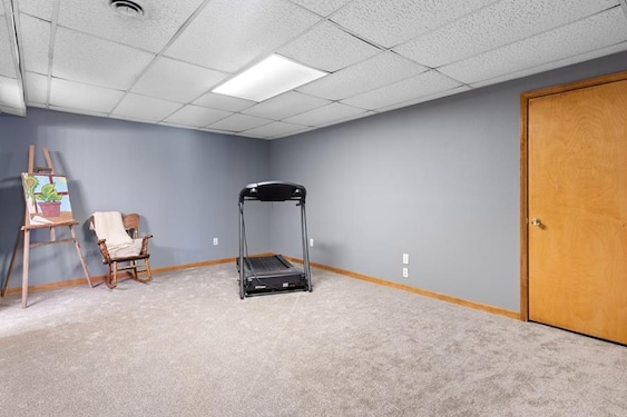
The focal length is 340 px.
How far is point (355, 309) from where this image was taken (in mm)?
3448

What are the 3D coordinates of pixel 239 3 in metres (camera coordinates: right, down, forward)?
(-0.41, -1.14, 1.89)

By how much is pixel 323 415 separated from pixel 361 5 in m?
2.24

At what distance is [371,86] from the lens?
3.25 meters

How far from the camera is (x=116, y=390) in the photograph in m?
2.06

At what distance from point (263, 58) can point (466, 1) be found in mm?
1464

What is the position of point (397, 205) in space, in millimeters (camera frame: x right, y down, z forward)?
(1039, -45, 4202)

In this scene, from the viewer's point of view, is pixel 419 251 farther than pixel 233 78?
Yes

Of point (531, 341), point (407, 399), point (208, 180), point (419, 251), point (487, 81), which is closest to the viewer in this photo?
point (407, 399)

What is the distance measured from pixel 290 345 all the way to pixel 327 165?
10.3 feet

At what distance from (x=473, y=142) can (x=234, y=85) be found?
2454mm

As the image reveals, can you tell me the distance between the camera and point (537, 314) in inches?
119

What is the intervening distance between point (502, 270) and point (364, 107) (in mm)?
2307

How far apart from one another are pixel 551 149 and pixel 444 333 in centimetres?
182

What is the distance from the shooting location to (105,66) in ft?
9.19

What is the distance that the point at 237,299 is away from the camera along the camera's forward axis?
3.84 meters

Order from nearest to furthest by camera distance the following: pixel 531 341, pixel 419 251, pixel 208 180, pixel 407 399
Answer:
pixel 407 399
pixel 531 341
pixel 419 251
pixel 208 180

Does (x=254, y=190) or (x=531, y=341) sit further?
(x=254, y=190)

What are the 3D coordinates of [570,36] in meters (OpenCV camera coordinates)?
(1.71, -1.15, 2.20)

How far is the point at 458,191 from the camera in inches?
141

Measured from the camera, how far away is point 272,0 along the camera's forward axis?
1849 millimetres

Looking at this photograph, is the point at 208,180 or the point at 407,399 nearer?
the point at 407,399

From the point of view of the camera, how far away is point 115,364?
93.5 inches
